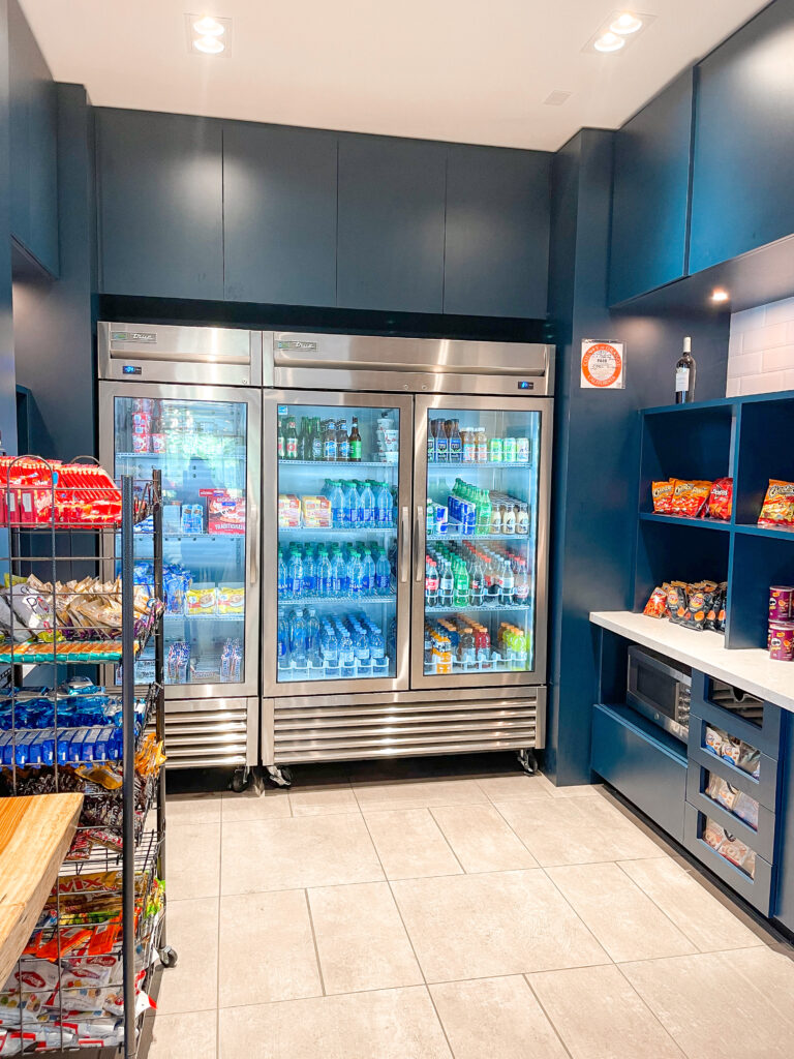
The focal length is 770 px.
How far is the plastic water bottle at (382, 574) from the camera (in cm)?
365.4
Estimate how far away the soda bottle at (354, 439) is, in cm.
356.3
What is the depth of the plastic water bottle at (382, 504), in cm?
358.4
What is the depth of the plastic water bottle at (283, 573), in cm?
350.2
